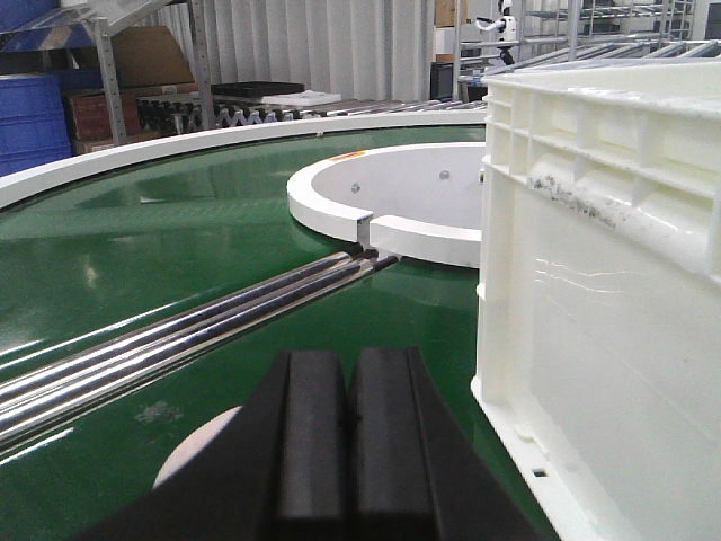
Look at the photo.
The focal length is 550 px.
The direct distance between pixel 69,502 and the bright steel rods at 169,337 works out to two hundred millimetres.
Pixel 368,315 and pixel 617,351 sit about three hundred six millimetres from each other.
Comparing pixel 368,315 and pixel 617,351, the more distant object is pixel 368,315.
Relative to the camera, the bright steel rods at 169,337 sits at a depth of five hundred sixteen millimetres.
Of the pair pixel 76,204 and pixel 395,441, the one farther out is pixel 76,204.
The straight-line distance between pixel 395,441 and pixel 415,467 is six millimetres.
